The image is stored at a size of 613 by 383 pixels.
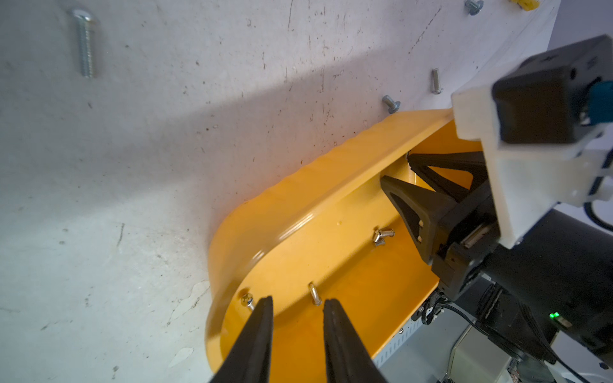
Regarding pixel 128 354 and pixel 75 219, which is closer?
pixel 75 219

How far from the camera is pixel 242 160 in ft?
0.462

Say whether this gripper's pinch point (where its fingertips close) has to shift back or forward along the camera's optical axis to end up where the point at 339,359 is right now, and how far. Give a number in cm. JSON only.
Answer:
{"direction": "back", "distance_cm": 3.1}

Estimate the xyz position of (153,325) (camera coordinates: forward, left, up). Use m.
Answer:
(0.143, 0.098, -0.085)

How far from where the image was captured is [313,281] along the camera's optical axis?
214 mm

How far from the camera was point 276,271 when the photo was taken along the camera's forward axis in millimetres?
183

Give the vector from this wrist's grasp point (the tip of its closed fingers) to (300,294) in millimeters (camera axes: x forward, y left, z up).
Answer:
(115, 1, -46)

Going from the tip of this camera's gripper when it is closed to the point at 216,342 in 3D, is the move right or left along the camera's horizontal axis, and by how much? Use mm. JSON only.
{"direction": "left", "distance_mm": 40}

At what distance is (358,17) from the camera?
154 millimetres

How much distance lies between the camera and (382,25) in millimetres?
168

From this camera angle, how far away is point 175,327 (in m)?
0.151

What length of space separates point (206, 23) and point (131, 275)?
0.453 feet

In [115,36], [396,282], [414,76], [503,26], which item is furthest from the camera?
[503,26]

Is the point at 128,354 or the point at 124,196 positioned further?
the point at 128,354

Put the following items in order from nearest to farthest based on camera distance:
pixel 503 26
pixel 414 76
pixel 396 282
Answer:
pixel 414 76 < pixel 396 282 < pixel 503 26

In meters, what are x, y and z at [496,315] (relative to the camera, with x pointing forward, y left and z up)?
(0.311, -0.284, -0.171)

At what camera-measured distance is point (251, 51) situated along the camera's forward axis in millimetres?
125

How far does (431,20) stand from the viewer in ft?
0.636

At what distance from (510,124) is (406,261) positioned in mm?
166

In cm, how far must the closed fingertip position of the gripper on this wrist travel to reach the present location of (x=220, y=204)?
8.2

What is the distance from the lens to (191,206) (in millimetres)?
133

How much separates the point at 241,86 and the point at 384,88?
0.127 m

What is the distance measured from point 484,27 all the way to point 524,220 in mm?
230

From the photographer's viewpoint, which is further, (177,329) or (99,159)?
(177,329)

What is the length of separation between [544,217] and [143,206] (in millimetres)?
242

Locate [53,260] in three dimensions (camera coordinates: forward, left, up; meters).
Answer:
(0.106, 0.123, -0.033)

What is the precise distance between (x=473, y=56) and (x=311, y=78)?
225 millimetres
